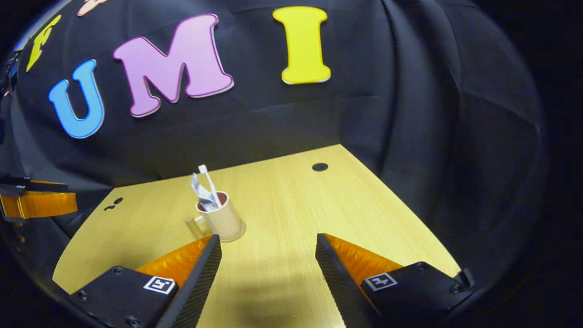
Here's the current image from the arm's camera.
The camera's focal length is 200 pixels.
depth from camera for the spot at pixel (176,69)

422 millimetres.

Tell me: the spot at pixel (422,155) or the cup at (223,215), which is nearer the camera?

The cup at (223,215).

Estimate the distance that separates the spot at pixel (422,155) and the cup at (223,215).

677 millimetres.

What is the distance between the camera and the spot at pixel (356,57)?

532 millimetres.

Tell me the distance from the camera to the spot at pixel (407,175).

640 millimetres.

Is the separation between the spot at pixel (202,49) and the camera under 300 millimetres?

Nope.

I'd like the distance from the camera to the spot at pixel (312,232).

386 millimetres.

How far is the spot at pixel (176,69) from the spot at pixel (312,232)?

617 millimetres.

